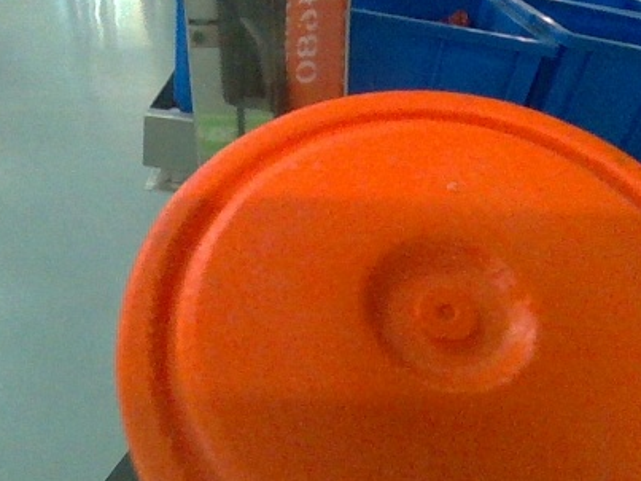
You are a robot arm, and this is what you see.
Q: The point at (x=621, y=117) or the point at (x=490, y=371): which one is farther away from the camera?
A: point at (x=621, y=117)
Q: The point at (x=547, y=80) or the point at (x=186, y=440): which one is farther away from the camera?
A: point at (x=547, y=80)
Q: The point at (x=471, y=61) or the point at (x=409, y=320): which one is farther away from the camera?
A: point at (x=471, y=61)
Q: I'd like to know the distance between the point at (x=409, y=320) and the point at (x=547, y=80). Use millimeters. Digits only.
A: 842
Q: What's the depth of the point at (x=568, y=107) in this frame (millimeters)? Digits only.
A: 848
